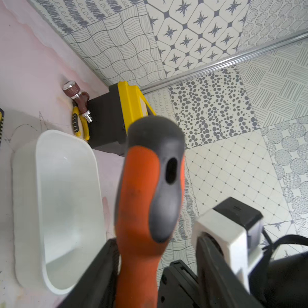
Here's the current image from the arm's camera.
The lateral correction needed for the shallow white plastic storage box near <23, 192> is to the left.
